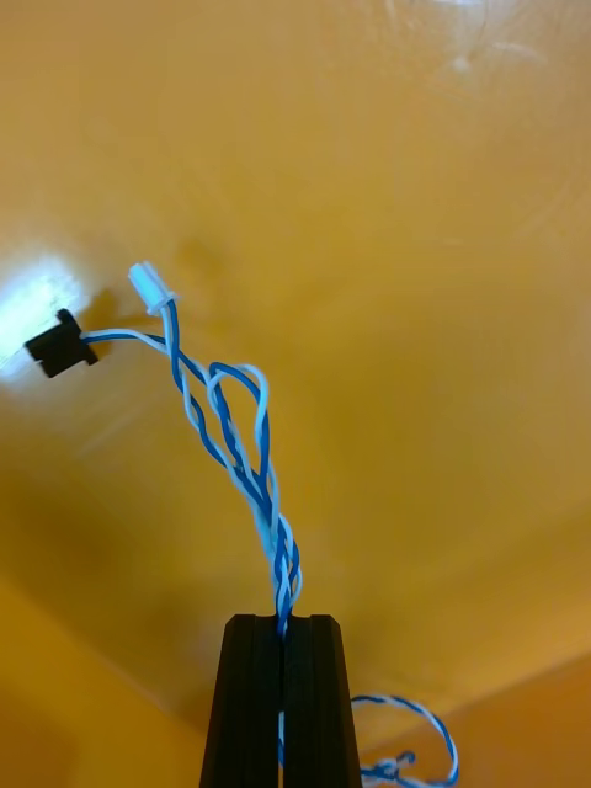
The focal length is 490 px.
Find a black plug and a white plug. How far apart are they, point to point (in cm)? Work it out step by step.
Black plug: at (58, 345), depth ≈ 9.8 cm
White plug: at (150, 285), depth ≈ 9.3 cm
Gap across the image ≈ 2.3 cm
Depth gap = 9.8 − 9.3 = 0.5 cm
Straight-line distance = √(gap across the image² + depth gap²) = √(2.3² + 0.5²) = 2.4 cm
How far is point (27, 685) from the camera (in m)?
0.122
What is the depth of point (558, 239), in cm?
9.4
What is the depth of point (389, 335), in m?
0.102
